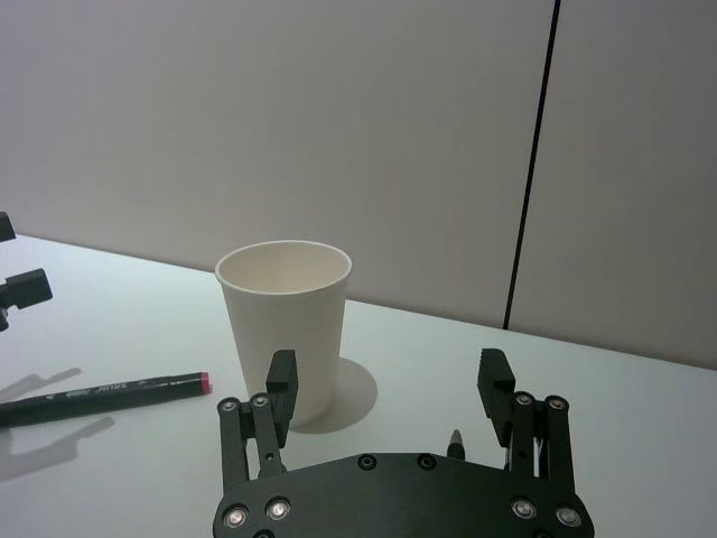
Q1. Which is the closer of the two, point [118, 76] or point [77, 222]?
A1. Point [118, 76]

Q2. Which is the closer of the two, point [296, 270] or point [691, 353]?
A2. Point [296, 270]

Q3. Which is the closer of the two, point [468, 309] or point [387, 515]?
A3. Point [387, 515]

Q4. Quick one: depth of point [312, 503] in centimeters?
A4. 10.7 cm

